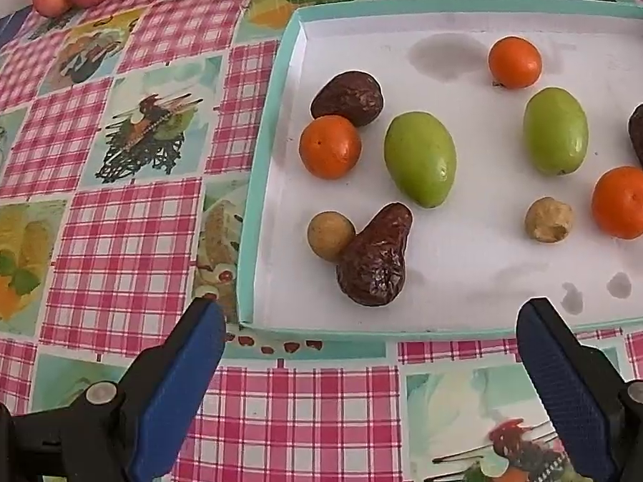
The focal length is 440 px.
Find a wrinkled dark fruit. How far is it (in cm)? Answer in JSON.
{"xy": [371, 264], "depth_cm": 20.3}
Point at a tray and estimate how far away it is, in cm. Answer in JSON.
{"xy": [470, 262], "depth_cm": 22.5}
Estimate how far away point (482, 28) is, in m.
0.31
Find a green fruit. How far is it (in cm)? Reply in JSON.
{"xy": [419, 145], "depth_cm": 22.8}
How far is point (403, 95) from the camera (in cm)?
28.5
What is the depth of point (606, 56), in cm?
28.4
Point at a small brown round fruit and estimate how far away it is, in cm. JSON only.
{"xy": [327, 232], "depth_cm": 22.0}
